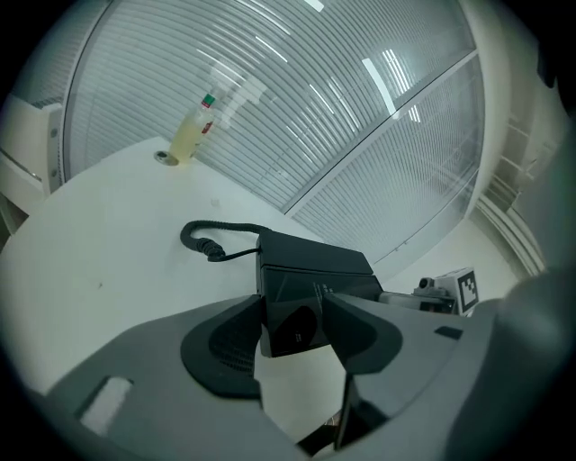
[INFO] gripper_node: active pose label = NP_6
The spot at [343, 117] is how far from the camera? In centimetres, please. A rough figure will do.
~37cm
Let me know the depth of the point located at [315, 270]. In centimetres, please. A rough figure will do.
~12cm
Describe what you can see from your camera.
Your gripper's dark-tipped fingers are at a black, boxy device with a black cord on a white tabletop. Further back on the table stands a bottle of pale yellow liquid, in front of panels with fine horizontal lines. A black-and-white square marker is visible off to the right.
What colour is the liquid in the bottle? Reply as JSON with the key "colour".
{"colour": "pale yellow"}
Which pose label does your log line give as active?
The active pose label is NP_6.
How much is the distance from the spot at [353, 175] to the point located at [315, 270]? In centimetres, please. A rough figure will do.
~55cm
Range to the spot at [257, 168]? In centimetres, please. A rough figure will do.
~45cm
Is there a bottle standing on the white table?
Yes, there is.
